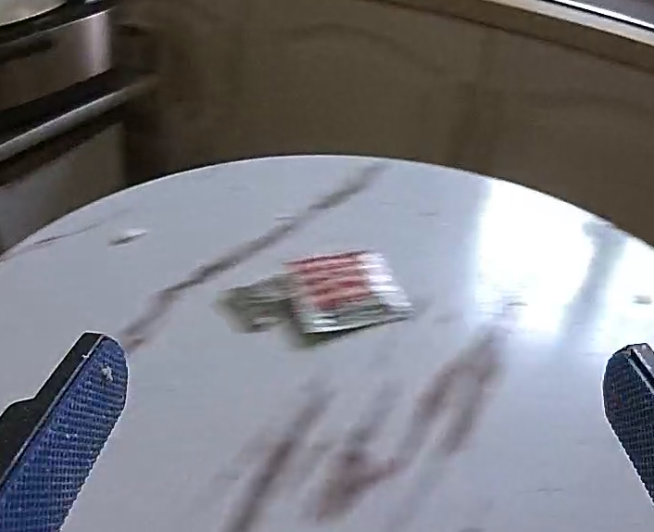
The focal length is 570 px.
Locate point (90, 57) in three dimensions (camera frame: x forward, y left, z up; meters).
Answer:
(0.876, 0.394, 0.330)

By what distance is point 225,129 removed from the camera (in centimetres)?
116.4

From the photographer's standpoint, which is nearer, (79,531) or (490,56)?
(79,531)

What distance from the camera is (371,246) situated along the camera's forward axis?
393 mm

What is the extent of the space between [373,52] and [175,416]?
2.510 ft

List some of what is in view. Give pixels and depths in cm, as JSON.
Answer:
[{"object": "round marble table", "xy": [591, 273], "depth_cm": 37.7}, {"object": "smaller dark scrap", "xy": [257, 304], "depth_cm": 34.6}, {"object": "flat red-and-white wrapper", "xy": [345, 291], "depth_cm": 35.8}]

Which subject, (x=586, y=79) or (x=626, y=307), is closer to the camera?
(x=626, y=307)

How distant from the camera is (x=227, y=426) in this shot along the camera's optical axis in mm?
279

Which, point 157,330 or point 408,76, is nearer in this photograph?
point 157,330

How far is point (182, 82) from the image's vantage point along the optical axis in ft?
3.784

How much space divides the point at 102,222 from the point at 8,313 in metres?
0.102

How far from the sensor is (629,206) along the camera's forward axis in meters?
0.823

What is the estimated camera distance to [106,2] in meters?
0.855

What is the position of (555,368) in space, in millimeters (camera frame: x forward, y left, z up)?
(312, -126, -60)

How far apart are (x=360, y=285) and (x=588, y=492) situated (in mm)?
182

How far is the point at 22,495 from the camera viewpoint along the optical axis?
7.4 centimetres

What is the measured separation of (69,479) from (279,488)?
0.180 metres

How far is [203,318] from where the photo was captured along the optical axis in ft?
1.094
